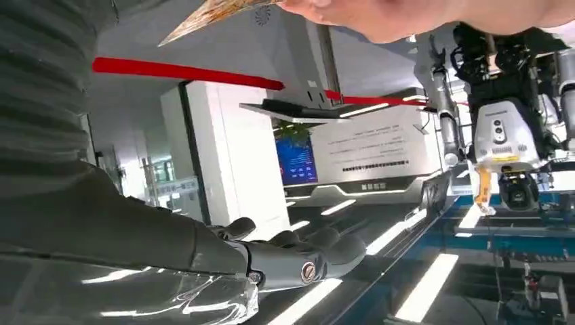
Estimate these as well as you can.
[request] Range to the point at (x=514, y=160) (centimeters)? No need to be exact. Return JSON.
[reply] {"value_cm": 155}
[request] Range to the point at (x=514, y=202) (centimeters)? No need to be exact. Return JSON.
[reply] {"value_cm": 173}
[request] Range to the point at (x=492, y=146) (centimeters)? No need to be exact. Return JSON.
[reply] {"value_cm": 160}
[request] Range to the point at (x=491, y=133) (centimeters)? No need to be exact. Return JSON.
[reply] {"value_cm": 159}
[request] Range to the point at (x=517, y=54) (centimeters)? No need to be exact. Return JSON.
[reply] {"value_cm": 150}
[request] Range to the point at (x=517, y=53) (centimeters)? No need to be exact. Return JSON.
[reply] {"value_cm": 150}
